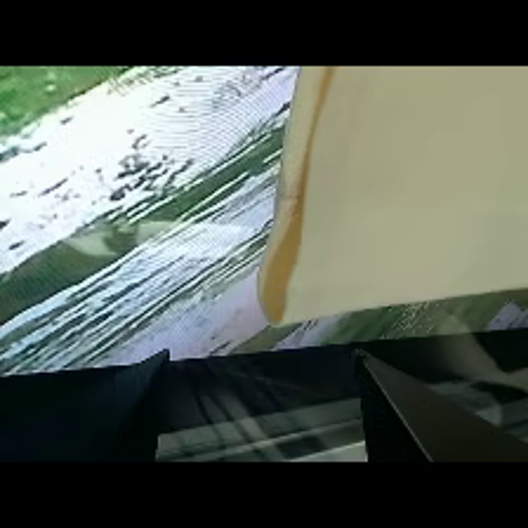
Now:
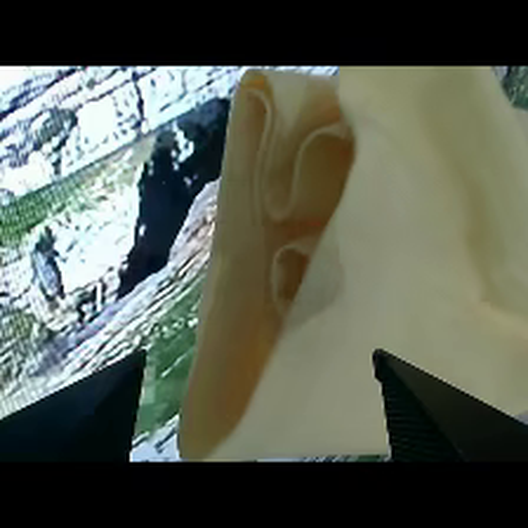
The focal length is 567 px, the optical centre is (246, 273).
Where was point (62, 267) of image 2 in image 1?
out of view
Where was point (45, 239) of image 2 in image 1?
out of view
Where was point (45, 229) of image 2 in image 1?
out of view
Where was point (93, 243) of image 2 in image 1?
out of view
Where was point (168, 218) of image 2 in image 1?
out of view
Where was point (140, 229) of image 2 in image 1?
out of view
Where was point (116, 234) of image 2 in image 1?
out of view
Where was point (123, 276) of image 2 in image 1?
out of view
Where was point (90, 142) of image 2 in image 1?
out of view
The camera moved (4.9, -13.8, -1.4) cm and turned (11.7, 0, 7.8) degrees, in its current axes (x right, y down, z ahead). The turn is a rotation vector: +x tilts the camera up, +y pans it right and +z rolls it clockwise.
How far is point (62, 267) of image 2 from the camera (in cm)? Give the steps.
In image 1: out of view, so can't triangulate
Estimated depth ≈ 18.4 cm
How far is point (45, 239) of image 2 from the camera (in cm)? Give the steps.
In image 1: out of view, so can't triangulate
Estimated depth ≈ 18.0 cm
